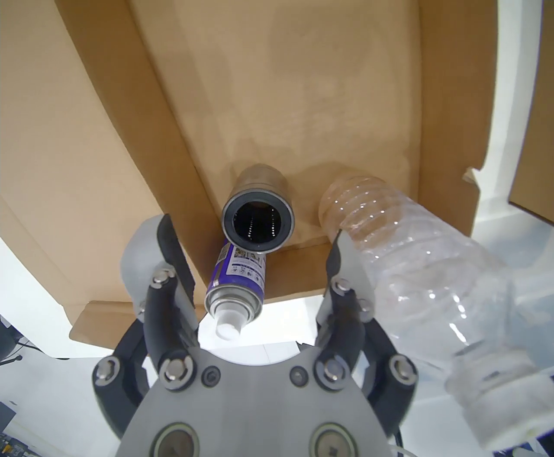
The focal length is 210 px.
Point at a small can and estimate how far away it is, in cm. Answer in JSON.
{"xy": [233, 300], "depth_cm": 14.1}
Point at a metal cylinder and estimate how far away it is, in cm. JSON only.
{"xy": [243, 221], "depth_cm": 16.0}
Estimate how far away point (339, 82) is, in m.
0.160
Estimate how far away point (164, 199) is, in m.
0.153
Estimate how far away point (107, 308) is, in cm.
23.2
